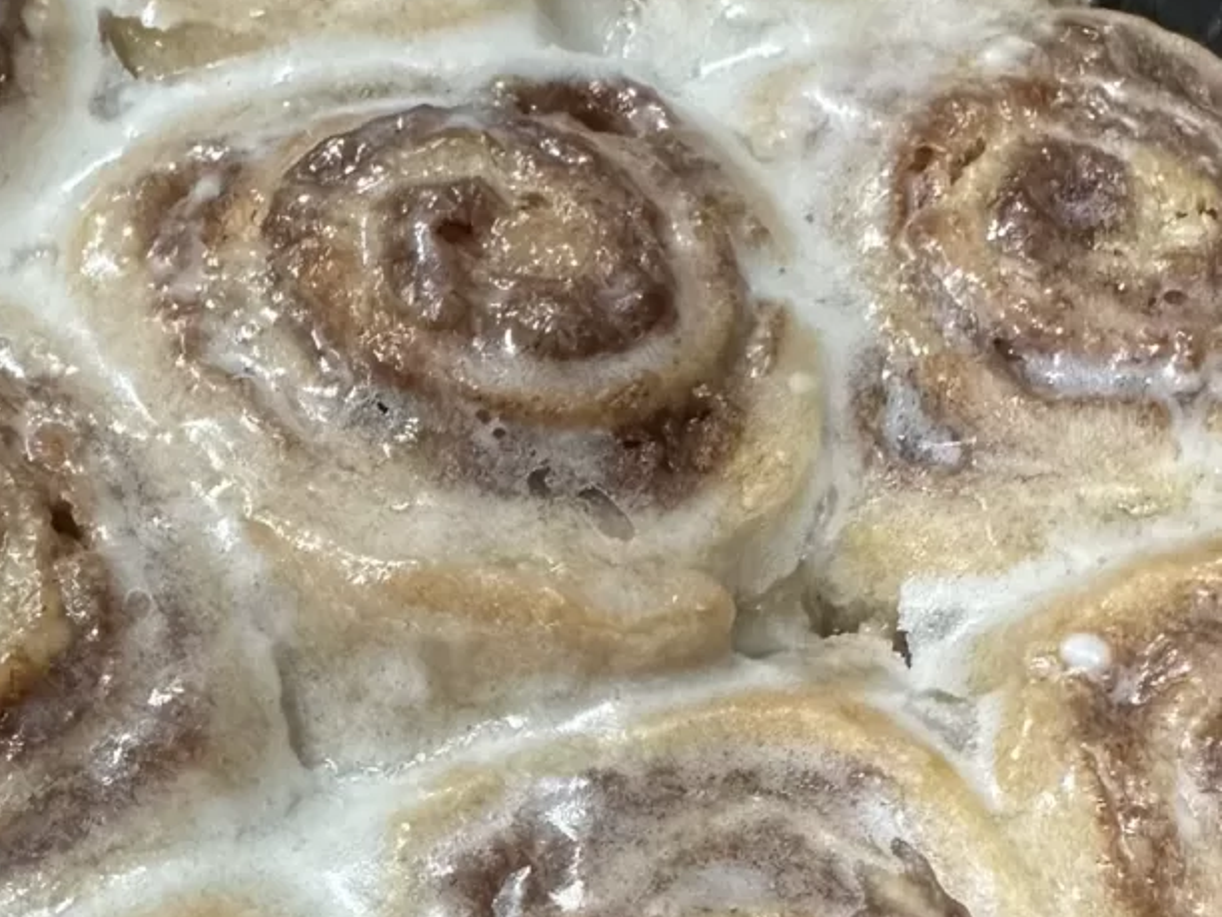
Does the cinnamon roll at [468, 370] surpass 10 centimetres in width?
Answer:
No.
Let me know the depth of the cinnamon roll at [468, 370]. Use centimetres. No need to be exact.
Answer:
30 centimetres.
